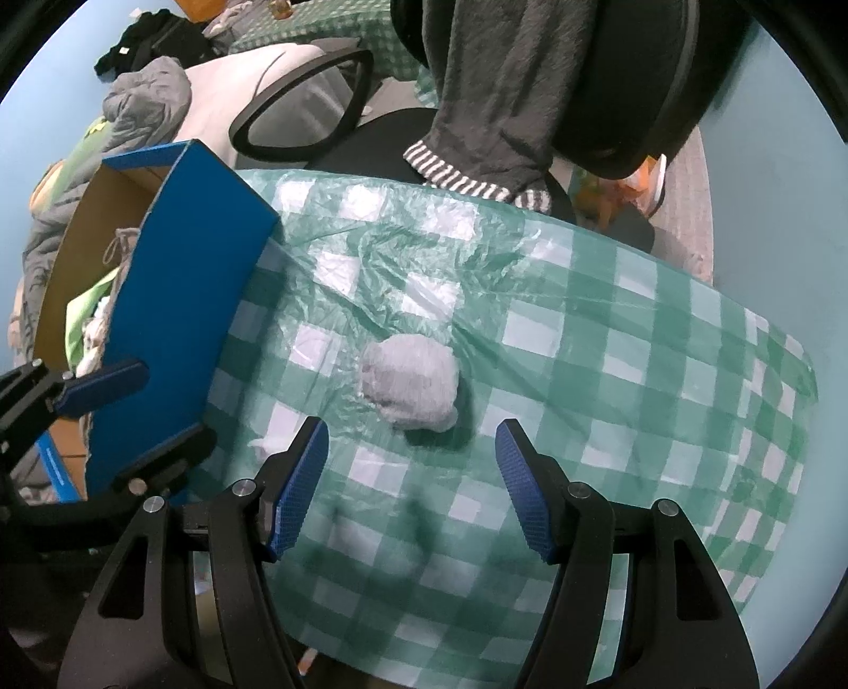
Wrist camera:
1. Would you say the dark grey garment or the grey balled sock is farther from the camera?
I'd go with the dark grey garment.
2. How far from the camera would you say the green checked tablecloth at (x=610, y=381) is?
Approximately 7.1 in.
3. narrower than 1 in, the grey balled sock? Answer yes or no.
No
